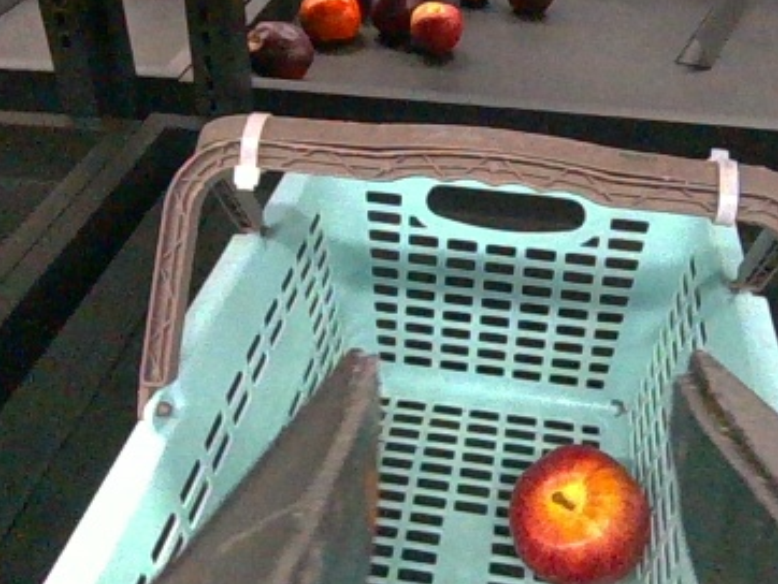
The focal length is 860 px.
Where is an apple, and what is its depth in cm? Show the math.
Pixel: (579, 518)
Edges: (528, 468), (631, 571)
Size in the image = sqrt((631 - 528)**2 + (571 - 468)**2) = 146 px
Physical size ~ 8.1 cm
Depth = focal length * physical size / size in the image = 860 * 8.1 / 146 = 47.7 cm
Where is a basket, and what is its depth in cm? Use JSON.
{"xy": [467, 293], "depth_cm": 58.7}
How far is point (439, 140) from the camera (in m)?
0.36
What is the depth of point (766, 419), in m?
0.08
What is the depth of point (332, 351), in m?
0.59
